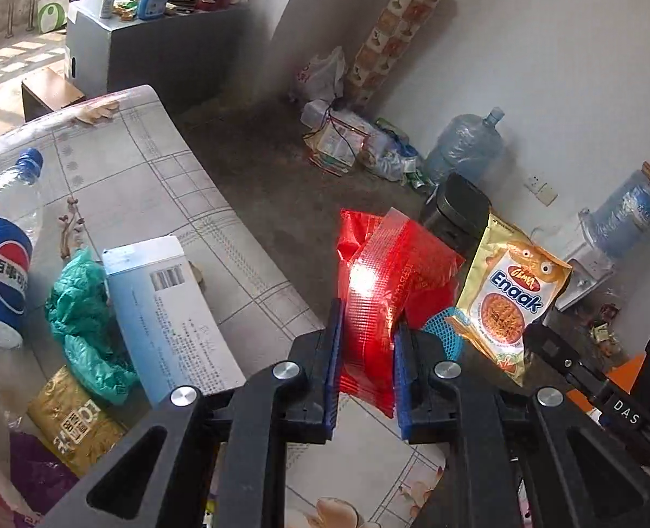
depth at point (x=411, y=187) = 55 inches
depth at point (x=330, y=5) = 42 inches
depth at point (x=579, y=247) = 44 inches
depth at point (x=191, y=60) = 36 inches
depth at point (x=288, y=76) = 51 inches
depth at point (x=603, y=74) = 34 inches
